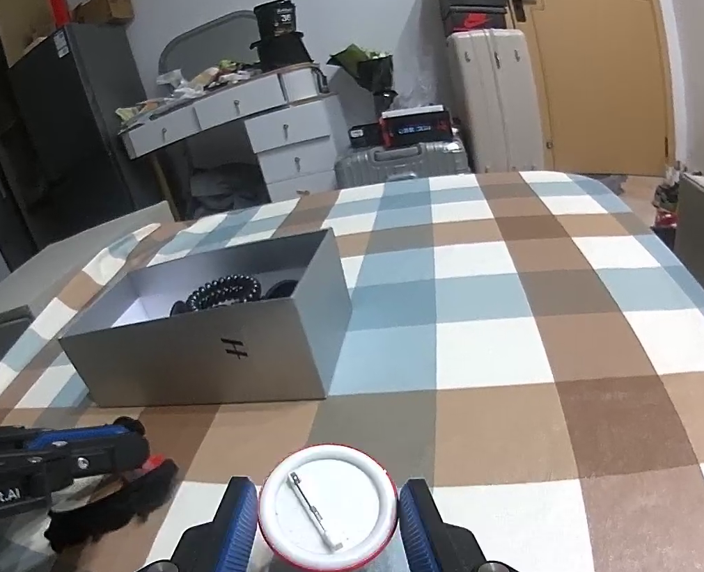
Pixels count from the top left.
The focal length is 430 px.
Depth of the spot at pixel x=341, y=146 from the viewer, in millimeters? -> 1779 millimeters or so.
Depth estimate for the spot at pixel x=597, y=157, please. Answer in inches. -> It's roughly 77 inches from the lens.
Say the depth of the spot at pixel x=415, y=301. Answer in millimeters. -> Close to 302 millimeters.
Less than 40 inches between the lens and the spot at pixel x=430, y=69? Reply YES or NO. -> NO
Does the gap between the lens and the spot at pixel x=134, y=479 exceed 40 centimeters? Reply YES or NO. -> NO
